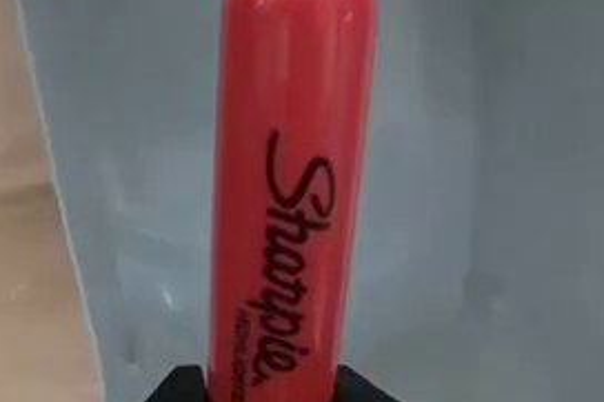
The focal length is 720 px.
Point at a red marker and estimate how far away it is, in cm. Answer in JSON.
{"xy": [300, 9], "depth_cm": 7.2}
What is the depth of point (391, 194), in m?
0.229
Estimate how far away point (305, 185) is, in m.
0.078
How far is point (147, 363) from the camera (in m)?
0.245
